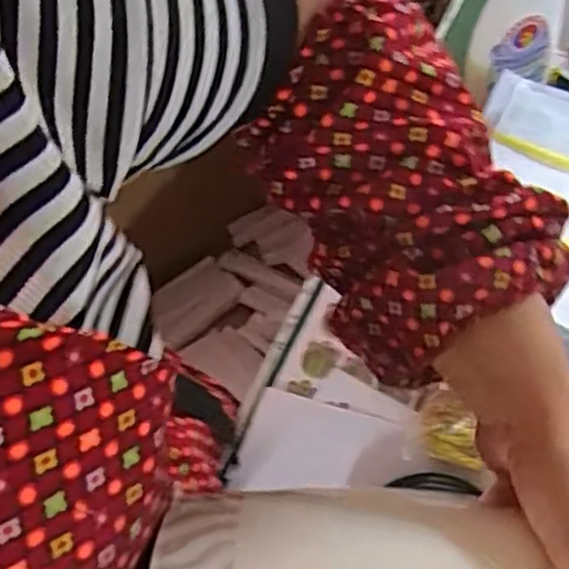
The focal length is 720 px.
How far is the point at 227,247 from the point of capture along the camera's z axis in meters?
1.43

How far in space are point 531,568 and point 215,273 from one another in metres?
1.14

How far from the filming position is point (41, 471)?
255 mm

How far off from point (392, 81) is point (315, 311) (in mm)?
376

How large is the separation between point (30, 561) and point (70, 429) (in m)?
0.04

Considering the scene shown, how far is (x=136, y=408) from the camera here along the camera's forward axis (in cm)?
28.6

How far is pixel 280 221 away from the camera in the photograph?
1.36 metres

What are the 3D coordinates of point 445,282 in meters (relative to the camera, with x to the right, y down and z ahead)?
(0.069, -0.001, 0.297)

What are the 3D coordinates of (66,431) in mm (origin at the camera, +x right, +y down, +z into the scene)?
(-71, 50, 261)

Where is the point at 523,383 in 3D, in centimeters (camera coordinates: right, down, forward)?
(10.6, 4.4, 30.4)

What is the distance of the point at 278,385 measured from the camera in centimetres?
65.8

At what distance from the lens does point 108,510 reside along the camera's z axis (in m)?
0.28

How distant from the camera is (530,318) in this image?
310 mm

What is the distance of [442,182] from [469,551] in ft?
0.53

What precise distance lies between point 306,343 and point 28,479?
41.7cm

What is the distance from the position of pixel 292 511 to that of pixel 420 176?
0.16 meters

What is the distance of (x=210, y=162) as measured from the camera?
1.39 metres

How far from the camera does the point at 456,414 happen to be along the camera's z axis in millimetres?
561
